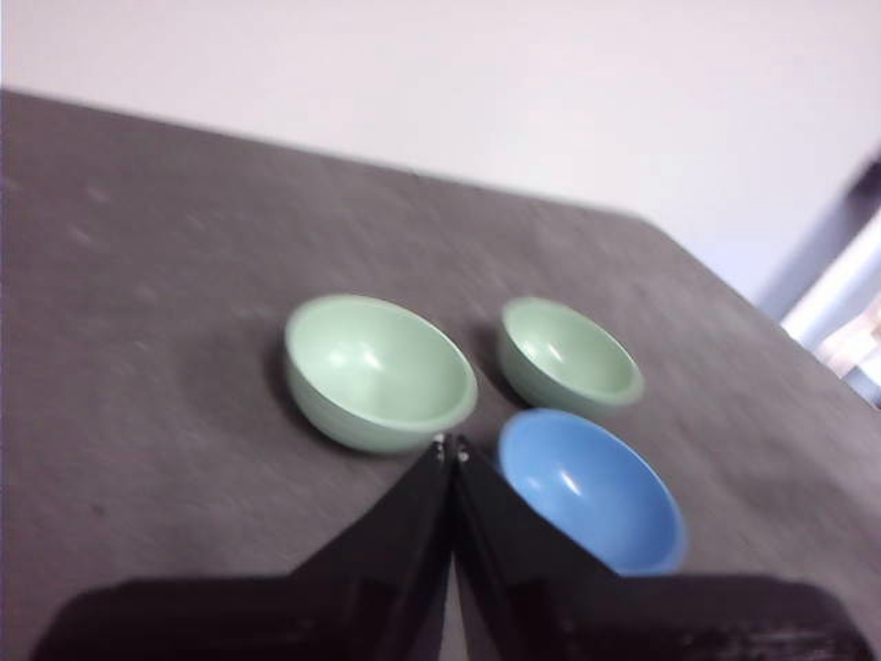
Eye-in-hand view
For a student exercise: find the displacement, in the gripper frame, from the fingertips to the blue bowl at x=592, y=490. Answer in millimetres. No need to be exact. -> Move 109 mm to the right, 211 mm down and 293 mm forward.
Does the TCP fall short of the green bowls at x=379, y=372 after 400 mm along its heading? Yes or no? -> No
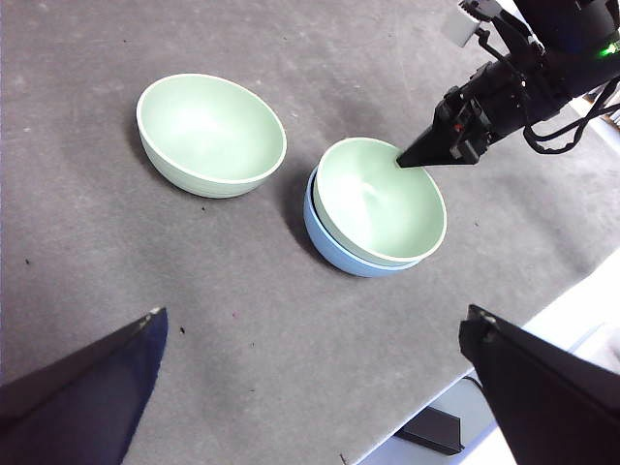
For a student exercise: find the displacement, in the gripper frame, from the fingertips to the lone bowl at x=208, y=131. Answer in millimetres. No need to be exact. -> Move 113 mm to the left, 10 mm up and 355 mm forward.
